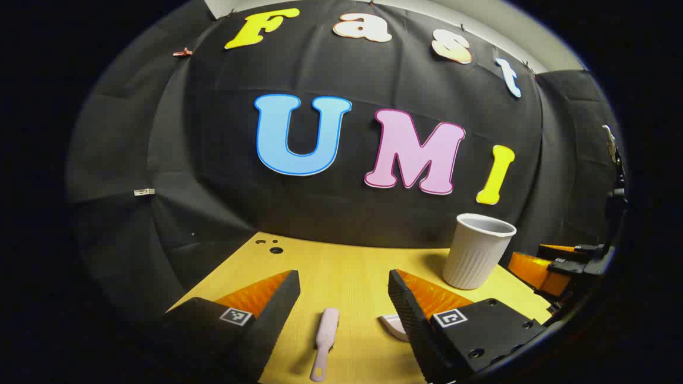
Compute the depth of the desk at pixel (x=348, y=267) in camera coordinates. Answer in centimeters.
=> About 61.9 centimetres.
Which has the lower depth value, pixel (x=461, y=243) or pixel (x=326, y=188)?
=> Pixel (x=461, y=243).
Estimate the distance between the camera and pixel (x=349, y=265). Answer in centimeters.
=> About 62.6 centimetres.
